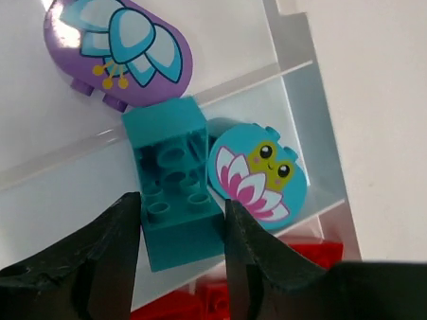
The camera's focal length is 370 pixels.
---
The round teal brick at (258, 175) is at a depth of 188 mm.
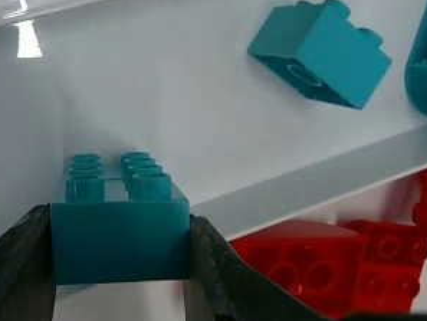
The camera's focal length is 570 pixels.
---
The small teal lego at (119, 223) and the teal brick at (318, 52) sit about 83 mm from each other.
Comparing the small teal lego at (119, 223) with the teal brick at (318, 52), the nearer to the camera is the small teal lego.
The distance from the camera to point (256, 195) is 206 mm.
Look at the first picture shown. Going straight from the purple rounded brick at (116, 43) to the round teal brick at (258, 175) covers 92 mm.
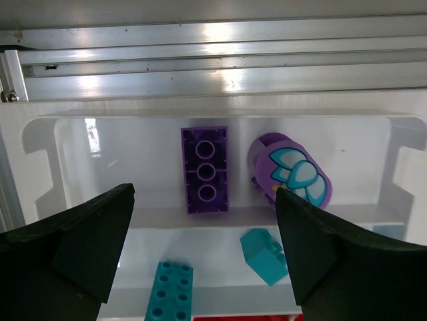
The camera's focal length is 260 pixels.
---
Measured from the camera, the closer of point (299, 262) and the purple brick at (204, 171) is point (299, 262).
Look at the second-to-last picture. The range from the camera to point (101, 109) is 185 mm.
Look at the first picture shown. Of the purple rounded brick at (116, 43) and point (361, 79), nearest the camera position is the purple rounded brick at (116, 43).
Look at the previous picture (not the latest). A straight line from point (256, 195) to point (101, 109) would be 63 mm long.
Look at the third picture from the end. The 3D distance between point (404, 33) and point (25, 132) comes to 236 mm.
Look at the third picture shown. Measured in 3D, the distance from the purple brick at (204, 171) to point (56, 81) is 134 mm.
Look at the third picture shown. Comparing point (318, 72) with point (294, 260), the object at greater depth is point (318, 72).
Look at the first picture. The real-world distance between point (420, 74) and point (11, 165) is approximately 260 mm.
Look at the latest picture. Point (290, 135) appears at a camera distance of 201 mm.
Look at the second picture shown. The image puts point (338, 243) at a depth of 209 mm.
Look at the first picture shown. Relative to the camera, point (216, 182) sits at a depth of 180 mm.
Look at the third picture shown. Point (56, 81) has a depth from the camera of 199 mm.
